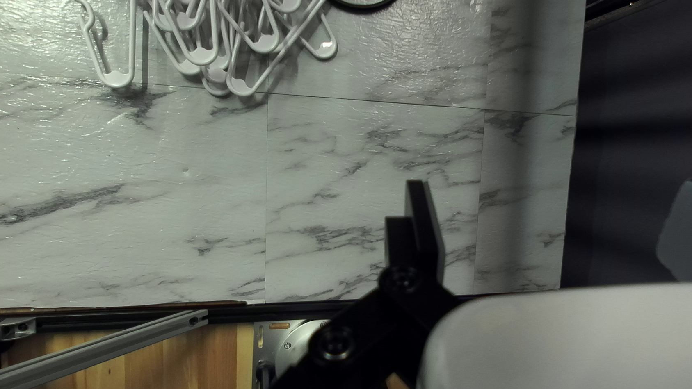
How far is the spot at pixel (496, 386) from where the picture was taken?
Estimated at 6.2 cm.
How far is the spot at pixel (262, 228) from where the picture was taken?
Estimated at 58.4 cm.
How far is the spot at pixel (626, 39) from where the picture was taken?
Estimated at 69.6 cm.
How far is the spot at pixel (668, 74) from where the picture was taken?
Estimated at 62.8 cm.
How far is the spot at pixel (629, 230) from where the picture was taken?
Estimated at 70.5 cm.
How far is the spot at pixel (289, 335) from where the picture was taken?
Estimated at 60.1 cm.
